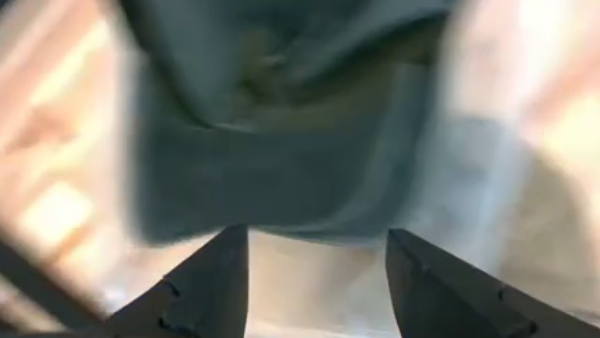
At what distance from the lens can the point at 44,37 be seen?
0.32 metres

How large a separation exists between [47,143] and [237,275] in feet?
1.02

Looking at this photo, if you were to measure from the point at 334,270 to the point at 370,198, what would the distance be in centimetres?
11.8

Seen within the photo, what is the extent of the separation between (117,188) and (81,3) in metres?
0.14

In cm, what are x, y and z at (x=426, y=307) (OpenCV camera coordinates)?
(2.4, 2.6, 8.4)

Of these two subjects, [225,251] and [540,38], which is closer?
[225,251]

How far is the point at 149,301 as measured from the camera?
0.218 ft

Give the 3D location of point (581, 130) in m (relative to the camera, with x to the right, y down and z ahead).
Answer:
(0.225, -0.031, 0.360)

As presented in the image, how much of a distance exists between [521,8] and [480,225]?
0.17m

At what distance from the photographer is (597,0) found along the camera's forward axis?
13.48 inches

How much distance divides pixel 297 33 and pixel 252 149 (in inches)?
3.02

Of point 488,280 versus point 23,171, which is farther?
point 23,171

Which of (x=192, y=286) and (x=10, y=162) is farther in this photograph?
(x=10, y=162)

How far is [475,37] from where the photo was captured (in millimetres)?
341

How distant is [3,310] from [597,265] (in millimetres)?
494

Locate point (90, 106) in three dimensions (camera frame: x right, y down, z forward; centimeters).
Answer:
(-16.0, -4.7, 33.1)

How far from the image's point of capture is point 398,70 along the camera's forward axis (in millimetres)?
261

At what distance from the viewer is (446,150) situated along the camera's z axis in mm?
356

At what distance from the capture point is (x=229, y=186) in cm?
27.9

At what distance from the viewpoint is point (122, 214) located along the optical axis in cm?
34.8

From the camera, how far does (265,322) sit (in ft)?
1.23
